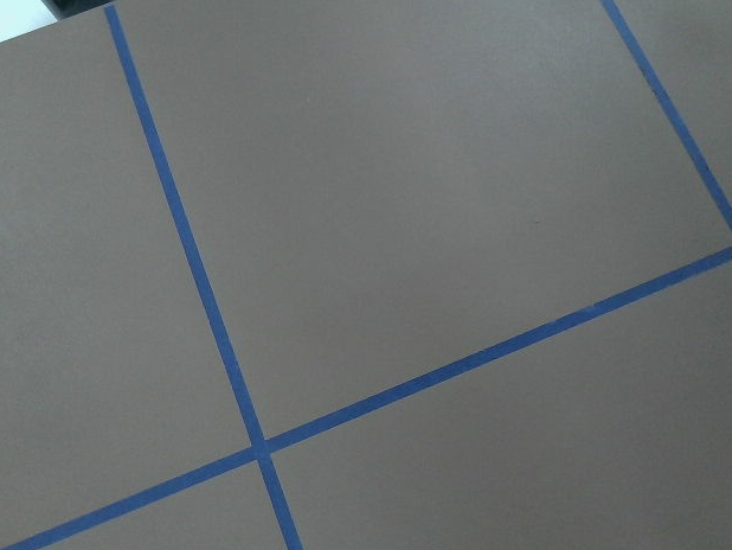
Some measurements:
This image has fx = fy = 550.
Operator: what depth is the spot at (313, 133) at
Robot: 451 mm
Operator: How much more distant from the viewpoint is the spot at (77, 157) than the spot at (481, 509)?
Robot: 62 mm
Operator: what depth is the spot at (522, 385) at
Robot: 403 mm
